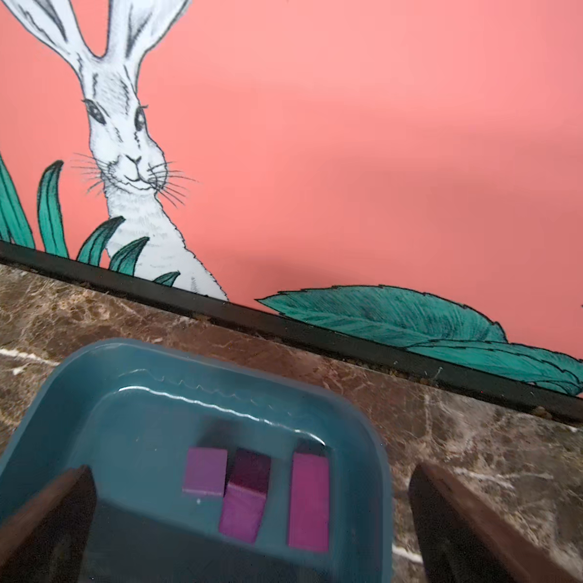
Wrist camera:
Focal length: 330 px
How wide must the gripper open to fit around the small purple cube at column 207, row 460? 29 mm
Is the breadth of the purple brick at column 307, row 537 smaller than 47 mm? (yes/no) yes
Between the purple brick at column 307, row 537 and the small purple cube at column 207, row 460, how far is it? 87 mm
